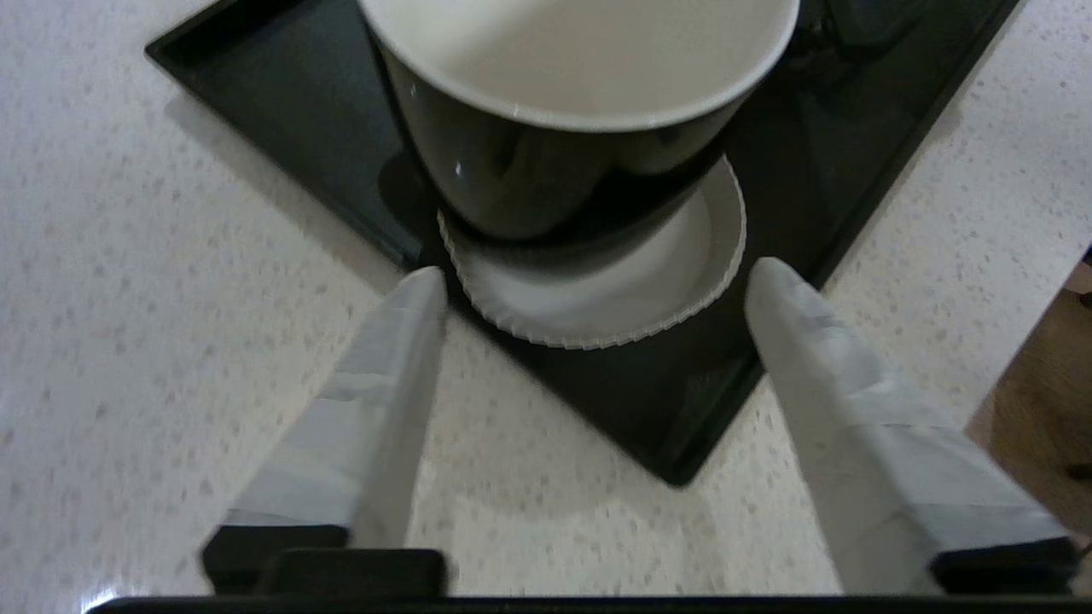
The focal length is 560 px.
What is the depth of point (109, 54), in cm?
23.6
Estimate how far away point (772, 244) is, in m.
0.207
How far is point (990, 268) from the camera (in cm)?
21.6
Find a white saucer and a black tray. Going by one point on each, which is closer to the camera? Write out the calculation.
White saucer: pixel (593, 297), depth ≈ 19.0 cm
Black tray: pixel (270, 58), depth ≈ 23.1 cm
Comparison: 19.0 < 23.1
Closer to the camera: white saucer
